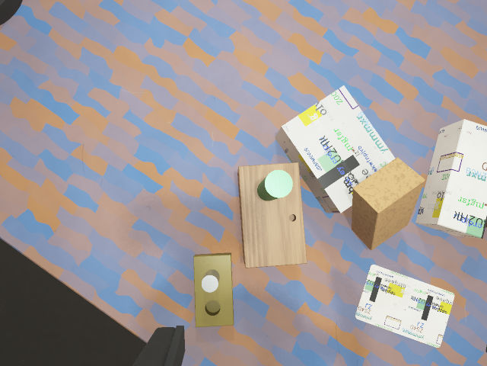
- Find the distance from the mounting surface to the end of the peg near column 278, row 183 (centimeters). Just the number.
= 6
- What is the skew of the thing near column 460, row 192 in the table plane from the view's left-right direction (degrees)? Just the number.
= 72
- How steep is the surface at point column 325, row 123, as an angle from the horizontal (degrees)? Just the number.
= 0
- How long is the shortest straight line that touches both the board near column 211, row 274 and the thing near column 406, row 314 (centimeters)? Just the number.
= 12
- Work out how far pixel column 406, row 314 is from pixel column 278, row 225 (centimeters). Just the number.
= 17
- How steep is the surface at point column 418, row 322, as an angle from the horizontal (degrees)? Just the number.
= 0
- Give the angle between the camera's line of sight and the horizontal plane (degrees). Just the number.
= 85
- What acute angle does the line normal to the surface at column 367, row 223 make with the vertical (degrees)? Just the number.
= 90
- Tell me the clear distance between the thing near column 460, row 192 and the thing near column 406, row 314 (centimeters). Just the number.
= 5
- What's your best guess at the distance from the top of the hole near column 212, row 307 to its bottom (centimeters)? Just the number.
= 1
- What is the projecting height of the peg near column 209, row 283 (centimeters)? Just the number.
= 3
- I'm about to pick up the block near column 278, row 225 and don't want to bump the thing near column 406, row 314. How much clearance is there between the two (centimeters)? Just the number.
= 7
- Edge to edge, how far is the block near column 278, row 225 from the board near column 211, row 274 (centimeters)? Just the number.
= 1
